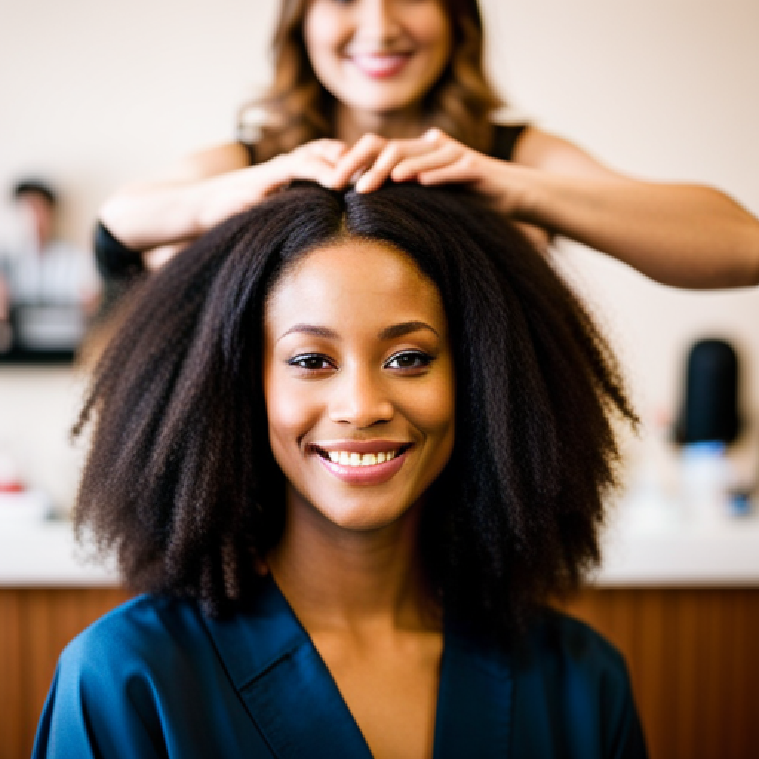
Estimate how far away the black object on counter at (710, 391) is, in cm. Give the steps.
Edges: (705, 340), (707, 441)
Actual span ~ 30.4 cm
Span in pixels = sqrt((707 - 705)**2 + (441 - 340)**2) = 101 px
Focal length ~ 910 px
Distance = focal length * actual span / span in pixels = 910 * 30.4 / 101 = 273.9 cm
